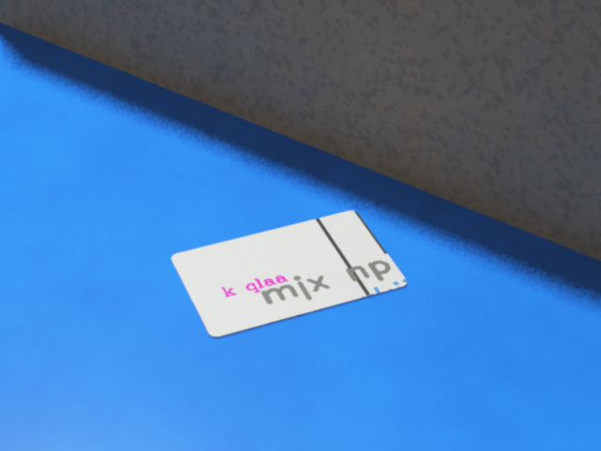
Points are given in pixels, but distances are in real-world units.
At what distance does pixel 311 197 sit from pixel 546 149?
108 millimetres

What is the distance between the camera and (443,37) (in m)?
0.507

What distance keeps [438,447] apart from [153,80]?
270 mm

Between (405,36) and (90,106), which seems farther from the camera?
(90,106)

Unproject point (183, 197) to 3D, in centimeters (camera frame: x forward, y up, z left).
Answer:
(55.3, 1.2, 5.2)

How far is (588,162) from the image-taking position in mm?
499

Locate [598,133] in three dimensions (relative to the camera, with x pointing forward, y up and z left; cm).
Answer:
(48.9, 3.6, -11.8)

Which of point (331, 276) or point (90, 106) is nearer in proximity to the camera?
point (331, 276)

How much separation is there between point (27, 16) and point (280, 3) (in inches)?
6.85

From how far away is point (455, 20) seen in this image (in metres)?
0.500

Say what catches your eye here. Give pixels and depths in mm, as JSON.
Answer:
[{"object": "card", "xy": [285, 272], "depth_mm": 512}]

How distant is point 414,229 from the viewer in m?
0.537

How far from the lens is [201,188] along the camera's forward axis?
0.558 meters

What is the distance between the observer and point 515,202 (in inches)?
20.94

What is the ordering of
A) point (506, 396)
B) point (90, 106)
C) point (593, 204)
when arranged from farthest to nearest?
1. point (90, 106)
2. point (593, 204)
3. point (506, 396)

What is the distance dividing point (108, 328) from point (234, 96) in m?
0.158

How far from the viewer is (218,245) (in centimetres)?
52.5

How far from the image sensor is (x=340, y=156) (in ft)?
1.895
